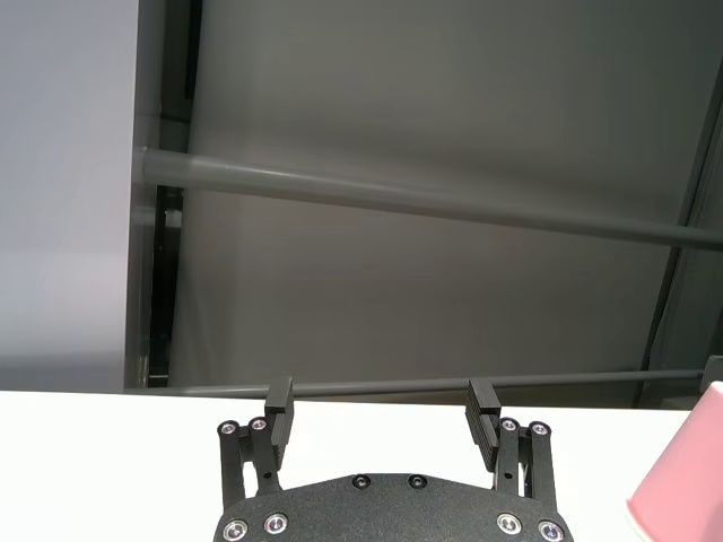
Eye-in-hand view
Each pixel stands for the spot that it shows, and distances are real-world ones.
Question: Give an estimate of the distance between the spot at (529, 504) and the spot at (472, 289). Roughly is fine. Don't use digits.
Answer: Ninety-eight centimetres

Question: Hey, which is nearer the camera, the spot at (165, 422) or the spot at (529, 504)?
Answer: The spot at (529, 504)

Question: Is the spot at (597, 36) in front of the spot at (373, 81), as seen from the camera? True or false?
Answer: False

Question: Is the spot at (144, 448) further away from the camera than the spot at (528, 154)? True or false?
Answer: False

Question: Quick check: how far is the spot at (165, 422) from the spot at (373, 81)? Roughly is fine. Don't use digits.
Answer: Seventy-two centimetres

